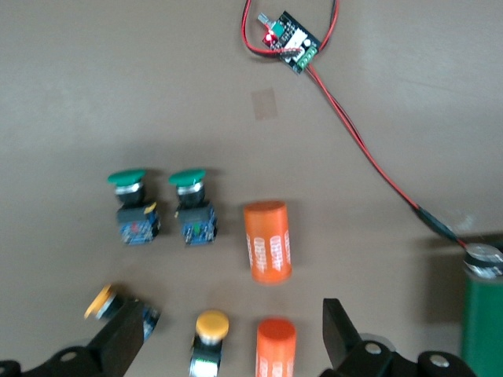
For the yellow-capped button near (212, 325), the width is 4 centimetres.
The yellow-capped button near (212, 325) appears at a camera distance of 36 centimetres.
